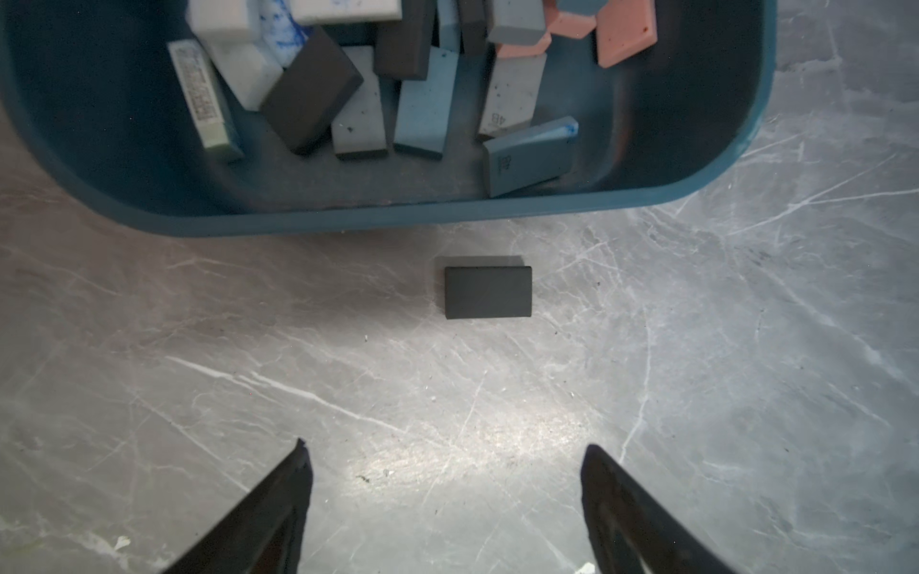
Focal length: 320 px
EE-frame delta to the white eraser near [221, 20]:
Left by 8.8 centimeters / up by 11.7 centimeters / forward by 9.2 centimeters.
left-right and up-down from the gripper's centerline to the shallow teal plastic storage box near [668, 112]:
Right by 10.2 centimeters / up by 8.6 centimeters.
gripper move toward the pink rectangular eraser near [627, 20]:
Right by 8.5 centimeters / up by 12.3 centimeters / forward by 12.7 centimeters.
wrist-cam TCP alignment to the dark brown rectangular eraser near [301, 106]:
Left by 6.5 centimeters / up by 8.9 centimeters.
